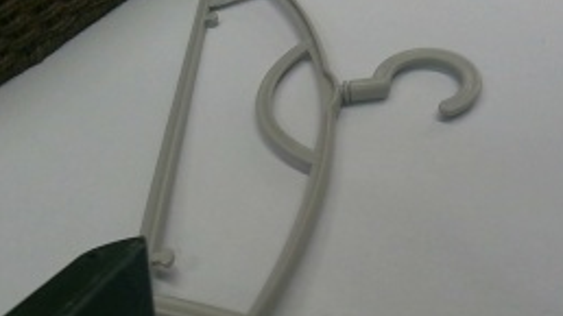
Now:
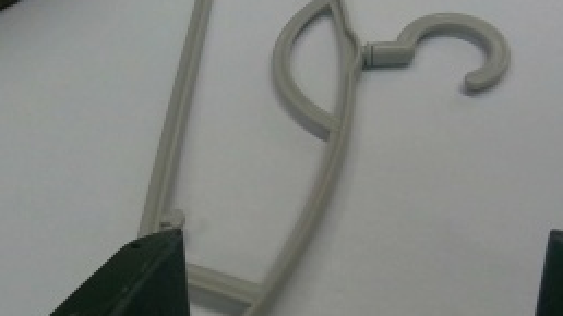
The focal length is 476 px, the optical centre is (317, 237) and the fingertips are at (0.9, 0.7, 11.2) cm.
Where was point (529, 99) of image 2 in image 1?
[503, 121]
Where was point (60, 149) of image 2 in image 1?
[57, 201]
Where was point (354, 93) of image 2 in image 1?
[334, 129]
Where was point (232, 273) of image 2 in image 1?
[221, 305]
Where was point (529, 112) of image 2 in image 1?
[504, 133]
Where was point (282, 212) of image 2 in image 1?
[268, 244]
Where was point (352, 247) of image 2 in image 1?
[337, 273]
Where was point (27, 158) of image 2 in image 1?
[26, 211]
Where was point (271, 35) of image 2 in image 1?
[255, 83]
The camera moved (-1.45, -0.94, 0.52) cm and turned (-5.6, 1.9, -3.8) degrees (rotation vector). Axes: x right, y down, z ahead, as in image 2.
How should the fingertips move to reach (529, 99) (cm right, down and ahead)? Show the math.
Match in image 1: (503, 121)
Lens distortion: small
Without the rotation = (503, 121) rotated by (5.6, -1.9, 3.8) degrees = (499, 85)
Parallax in x = 499 - 529 = -30 px
Pixels from centre = 499 - 317 = 182 px
Depth = (focal length * move right - pixels from centre * move ahead) / parallax = (476 * (-1.45) - 182 * 0.52) / (-30) = (-690.2 - 94.64) / (-30) = -784.84 / (-30) = 26.2 cm
Right of the camera = (x - centre x) * depth / focal length = (529 - 317) * 26.2 / 476 = 11.7 cm
Down from the camera = (y - centre y) * depth / focal length = (99 - 237) * 26.2 / 476 = -7.6 cm
From the fingertips = (right, down, depth) - fingertips = (11.7, -7.6, 26.2) - (0.9, 0.7, 11.2) = (10.8, -8.3, 15.0) cm
Is that point where the fingertips would close? no
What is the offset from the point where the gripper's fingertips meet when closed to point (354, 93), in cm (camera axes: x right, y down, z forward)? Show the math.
Match in image 1: (334, 129)
Lens distortion: small
Without the rotation = (334, 129) rotated by (5.6, -1.9, 3.8) degrees = (327, 80)
Parallax in x = 327 - 354 = -27 px
Pixels from centre = 327 - 317 = 10 px
Depth = (focal length * move right - pixels from centre * move ahead) / parallax = (476 * (-1.45) - 10 * 0.52) / (-27) = (-690.2 - 5.2) / (-27) = -695.4 / (-27) = 25.8 cm
Right of the camera = (x - centre x) * depth / focal length = (354 - 317) * 25.8 / 476 = 2.0 cm
Down from the camera = (y - centre y) * depth / focal length = (93 - 237) * 25.8 / 476 = -7.8 cm
From the fingertips = (right, down, depth) - fingertips = (2.0, -7.8, 25.8) - (0.9, 0.7, 11.2) = (1.1, -8.5, 14.6) cm
Is that point where the fingertips would close? no
